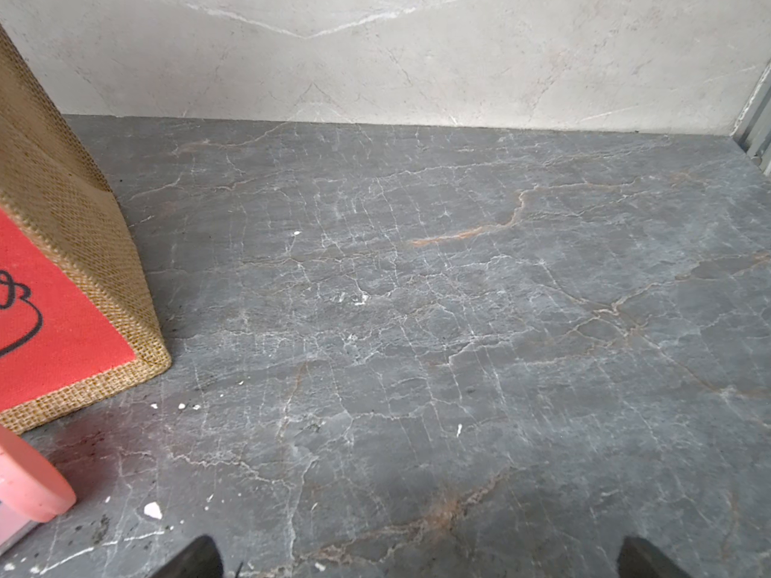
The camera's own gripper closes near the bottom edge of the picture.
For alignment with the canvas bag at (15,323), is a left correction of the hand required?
yes
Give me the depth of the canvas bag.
Seen from the camera, the canvas bag lies at a depth of 16.9 centimeters.
